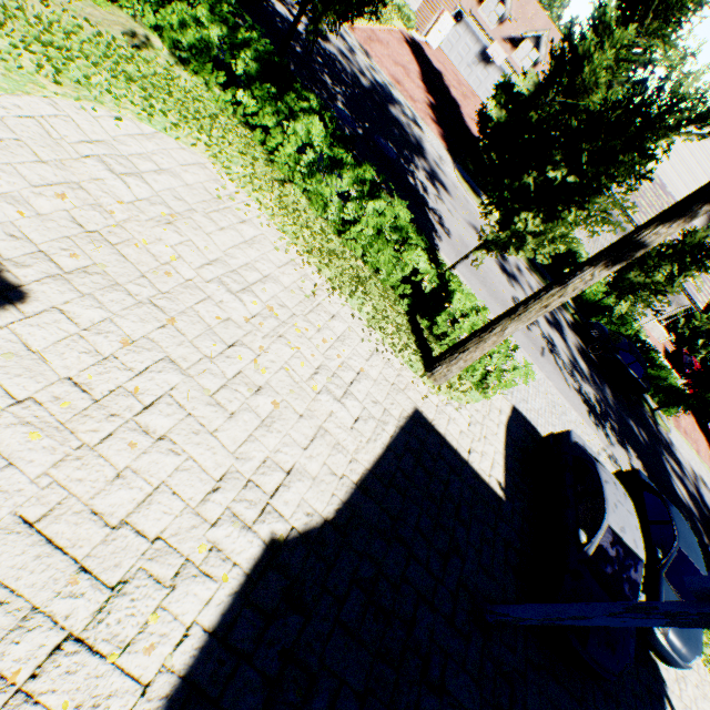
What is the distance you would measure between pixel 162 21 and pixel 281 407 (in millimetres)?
9047

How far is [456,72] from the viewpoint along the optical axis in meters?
34.6

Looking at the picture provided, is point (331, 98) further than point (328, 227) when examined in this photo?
Yes

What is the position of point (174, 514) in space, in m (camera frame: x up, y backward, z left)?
(-1.74, -3.89, 1.97)

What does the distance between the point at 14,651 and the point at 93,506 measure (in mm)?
1102

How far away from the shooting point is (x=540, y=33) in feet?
104

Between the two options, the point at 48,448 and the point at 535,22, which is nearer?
the point at 48,448

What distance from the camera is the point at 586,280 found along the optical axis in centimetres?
632

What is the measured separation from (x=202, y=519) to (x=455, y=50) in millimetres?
45869

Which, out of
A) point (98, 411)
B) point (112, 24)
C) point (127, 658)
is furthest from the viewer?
point (112, 24)

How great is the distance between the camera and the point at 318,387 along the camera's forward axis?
6.06 meters

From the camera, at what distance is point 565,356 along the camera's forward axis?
1627 cm

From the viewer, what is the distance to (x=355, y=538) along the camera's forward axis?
5129 mm

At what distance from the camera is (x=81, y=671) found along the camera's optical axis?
2949 millimetres

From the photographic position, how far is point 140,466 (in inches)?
154

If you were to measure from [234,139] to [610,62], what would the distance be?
1953cm

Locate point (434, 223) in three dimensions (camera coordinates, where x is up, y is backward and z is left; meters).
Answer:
(5.11, -13.80, -3.08)

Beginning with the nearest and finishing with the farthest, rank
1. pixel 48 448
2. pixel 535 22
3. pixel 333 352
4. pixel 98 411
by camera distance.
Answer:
1. pixel 48 448
2. pixel 98 411
3. pixel 333 352
4. pixel 535 22

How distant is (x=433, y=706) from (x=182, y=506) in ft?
13.8

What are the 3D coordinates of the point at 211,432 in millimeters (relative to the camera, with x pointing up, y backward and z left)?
(-991, -4562, 1846)

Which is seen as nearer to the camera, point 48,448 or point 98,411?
point 48,448

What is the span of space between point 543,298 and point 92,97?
8.68 metres

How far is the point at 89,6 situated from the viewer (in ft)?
23.2
